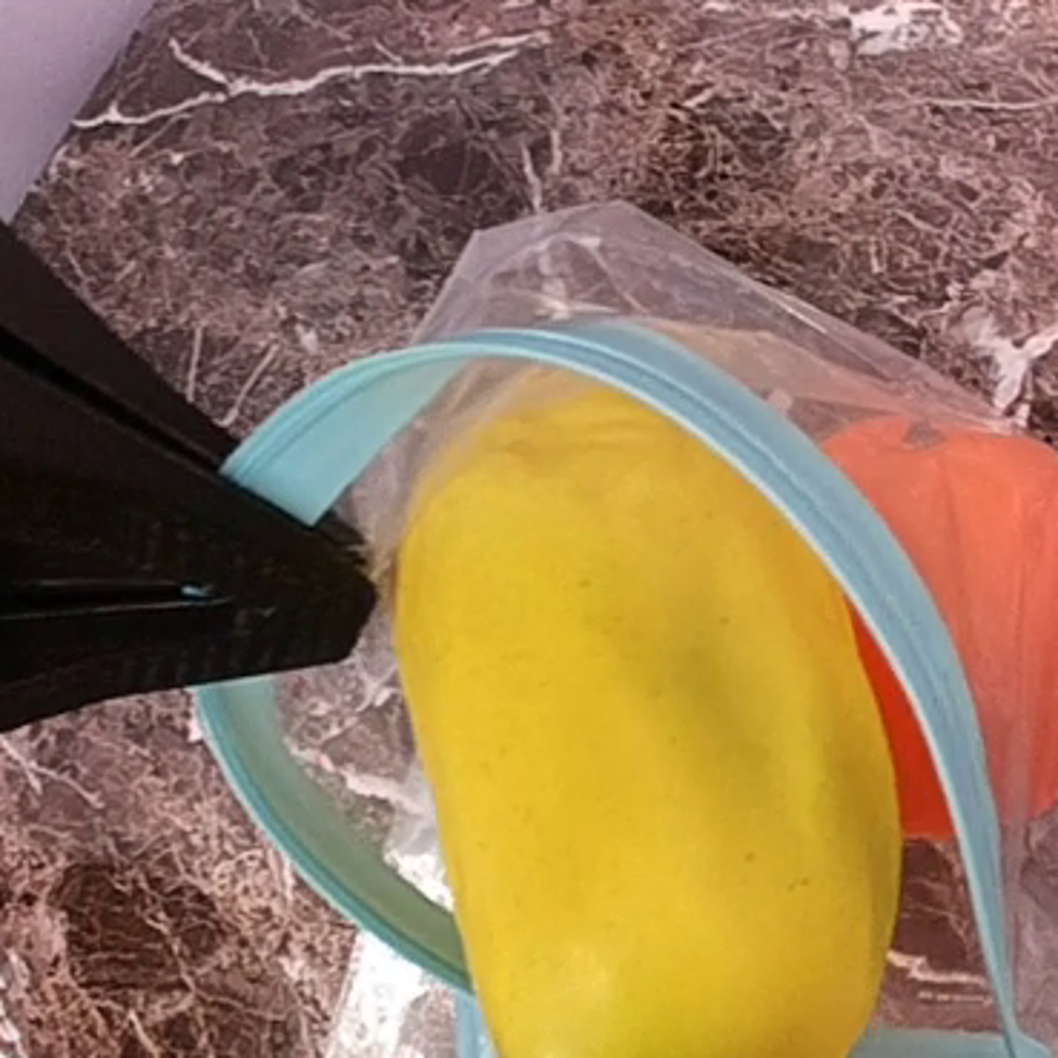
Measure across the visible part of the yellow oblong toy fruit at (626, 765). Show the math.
Real size ≈ 4.5 cm
Endpoints: (438, 809), (874, 709)
Size in the image = √((874 − 438)² + (809 − 709)²) = 447 px
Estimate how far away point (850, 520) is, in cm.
8.3
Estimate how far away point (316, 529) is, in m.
0.113
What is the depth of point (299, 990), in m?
0.255
